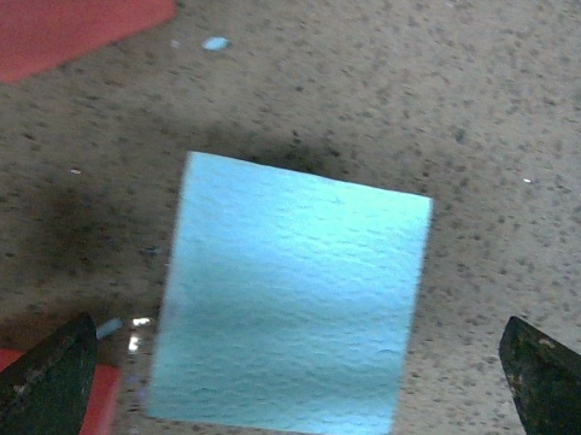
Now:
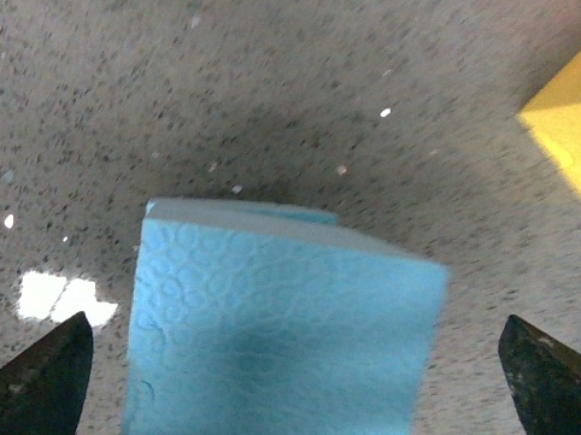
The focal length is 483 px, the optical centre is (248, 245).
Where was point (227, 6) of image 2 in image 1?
out of view
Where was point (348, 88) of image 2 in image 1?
out of view
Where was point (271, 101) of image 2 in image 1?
out of view
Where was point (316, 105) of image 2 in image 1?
out of view
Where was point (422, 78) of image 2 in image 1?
out of view
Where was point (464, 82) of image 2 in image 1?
out of view
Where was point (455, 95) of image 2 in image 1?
out of view
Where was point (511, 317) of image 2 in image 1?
on the gripper
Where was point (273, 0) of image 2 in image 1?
out of view
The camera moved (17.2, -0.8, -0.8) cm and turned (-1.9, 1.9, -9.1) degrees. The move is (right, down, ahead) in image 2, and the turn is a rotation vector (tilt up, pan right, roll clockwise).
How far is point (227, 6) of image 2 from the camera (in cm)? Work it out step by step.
Match in image 1: out of view, so can't triangulate
Estimated depth ≈ 19.6 cm
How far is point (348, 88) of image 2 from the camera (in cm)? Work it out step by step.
Match in image 1: out of view, so can't triangulate
Estimated depth ≈ 20.7 cm
